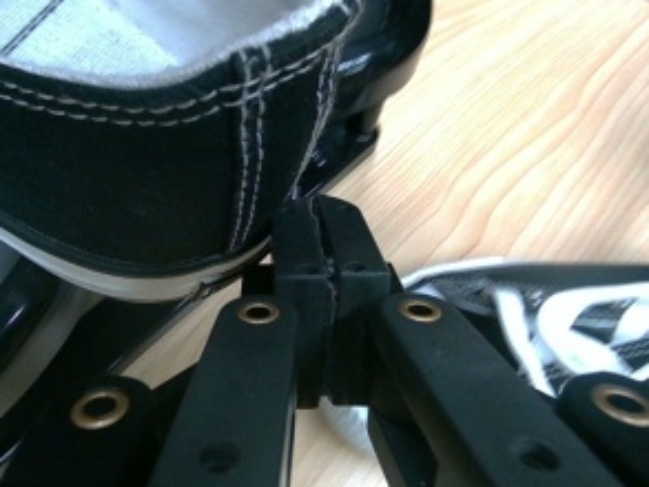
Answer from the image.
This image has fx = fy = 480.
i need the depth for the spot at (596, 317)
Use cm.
~18.9 cm
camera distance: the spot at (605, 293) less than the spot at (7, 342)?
No
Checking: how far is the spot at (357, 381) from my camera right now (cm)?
~9.0 cm
